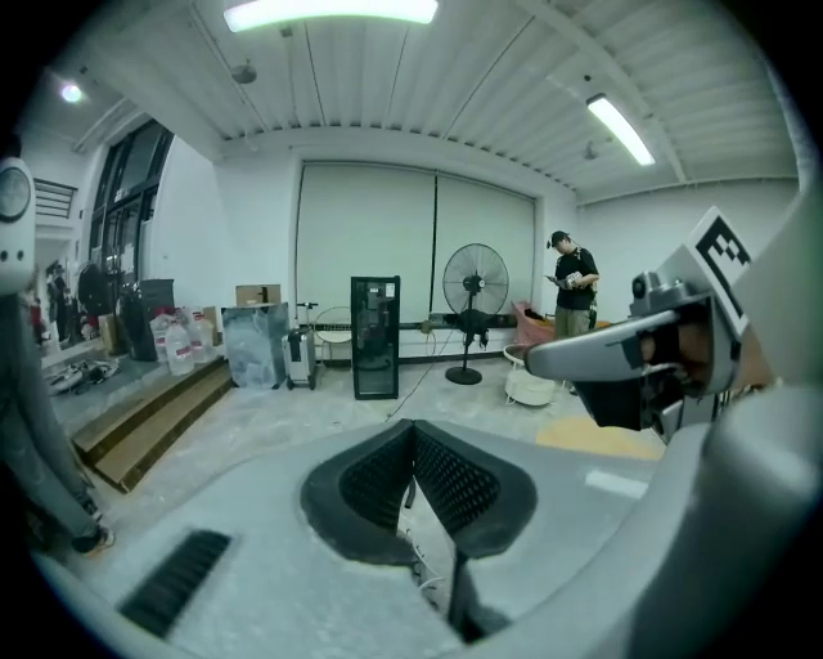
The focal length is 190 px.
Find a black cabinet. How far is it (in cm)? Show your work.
Position in the image: (374, 336)
Opposite edges: (351, 337), (397, 337)
Size in the image = 397 - 351 = 46 px
Real size ~ 37.9 cm
Depth = focal length * real size / size in the image = 190 * 37.9 / 46 = 156.5 cm
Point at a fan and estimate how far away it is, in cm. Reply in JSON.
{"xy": [477, 278], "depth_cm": 192.5}
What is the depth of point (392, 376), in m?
1.66
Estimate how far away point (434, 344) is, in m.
2.51
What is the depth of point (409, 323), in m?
2.67
